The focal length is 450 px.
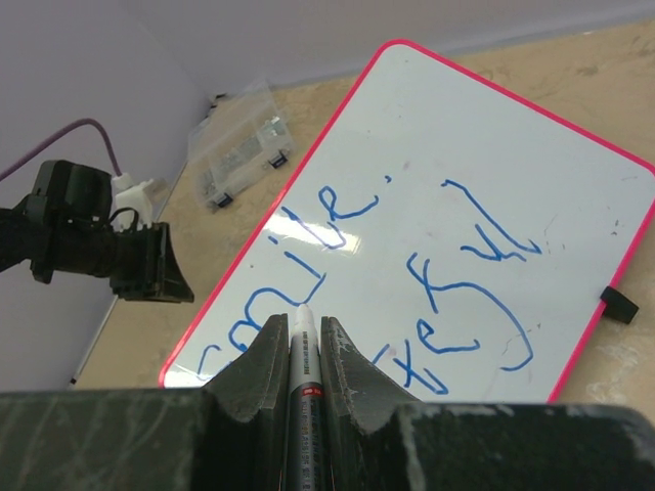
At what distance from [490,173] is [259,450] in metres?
0.400

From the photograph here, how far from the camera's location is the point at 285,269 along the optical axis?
404 millimetres

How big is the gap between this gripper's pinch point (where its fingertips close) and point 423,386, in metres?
0.264

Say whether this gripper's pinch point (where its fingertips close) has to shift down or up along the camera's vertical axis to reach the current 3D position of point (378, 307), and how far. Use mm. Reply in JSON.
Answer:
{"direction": "down", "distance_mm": 27}

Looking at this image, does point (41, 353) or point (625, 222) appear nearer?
point (625, 222)

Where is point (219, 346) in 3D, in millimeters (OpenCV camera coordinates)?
(-97, 90, 392)

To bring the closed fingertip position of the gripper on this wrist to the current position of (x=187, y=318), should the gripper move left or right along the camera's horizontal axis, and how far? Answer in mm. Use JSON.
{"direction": "left", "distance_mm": 210}

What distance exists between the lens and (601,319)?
0.410m

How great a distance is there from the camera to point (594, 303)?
15.32 inches

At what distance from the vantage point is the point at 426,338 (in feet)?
1.270

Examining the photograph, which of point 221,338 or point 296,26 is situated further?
point 296,26

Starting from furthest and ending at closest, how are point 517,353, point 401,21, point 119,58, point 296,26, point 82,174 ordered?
point 119,58 → point 296,26 → point 401,21 → point 82,174 → point 517,353

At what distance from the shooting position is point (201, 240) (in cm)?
75.6

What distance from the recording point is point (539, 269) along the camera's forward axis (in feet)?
1.301

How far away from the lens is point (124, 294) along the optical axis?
55.6 cm

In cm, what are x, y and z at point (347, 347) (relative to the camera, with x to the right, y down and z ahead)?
(0.5, 2.6, 11.3)

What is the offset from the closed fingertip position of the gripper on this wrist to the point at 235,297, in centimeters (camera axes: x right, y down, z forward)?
(-7.7, 1.9, 25.3)

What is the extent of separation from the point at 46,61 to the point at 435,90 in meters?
0.673

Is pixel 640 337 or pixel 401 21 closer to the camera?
pixel 640 337

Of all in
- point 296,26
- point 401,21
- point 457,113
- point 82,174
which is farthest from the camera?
point 296,26

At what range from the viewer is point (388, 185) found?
41.8 centimetres

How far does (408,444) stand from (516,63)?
0.680 m

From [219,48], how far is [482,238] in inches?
27.46

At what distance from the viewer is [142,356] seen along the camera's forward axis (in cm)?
68.8

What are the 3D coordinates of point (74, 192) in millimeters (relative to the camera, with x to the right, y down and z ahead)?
(-274, -57, 469)

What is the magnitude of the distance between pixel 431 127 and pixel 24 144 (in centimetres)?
66.6

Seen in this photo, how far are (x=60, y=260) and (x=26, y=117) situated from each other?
39.9 cm
